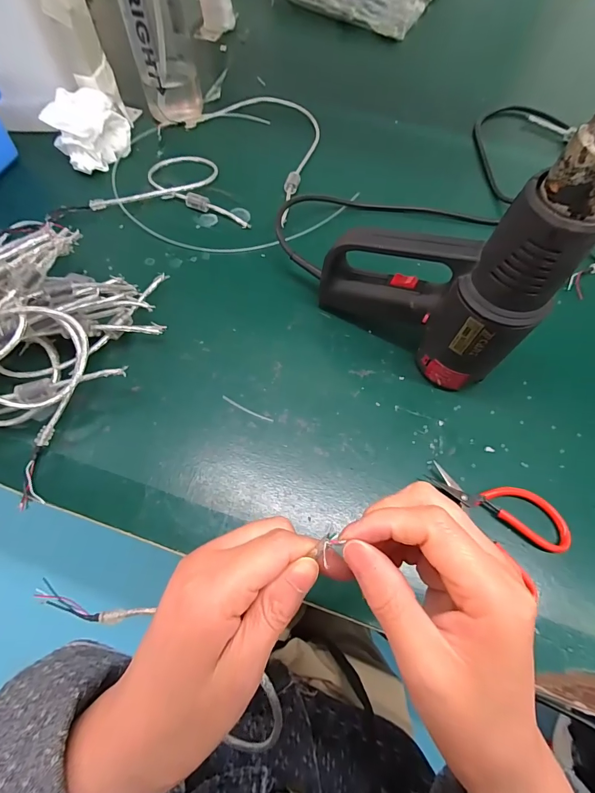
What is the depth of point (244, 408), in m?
0.344
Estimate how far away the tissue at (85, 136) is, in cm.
46.7
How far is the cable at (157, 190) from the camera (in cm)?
46.7
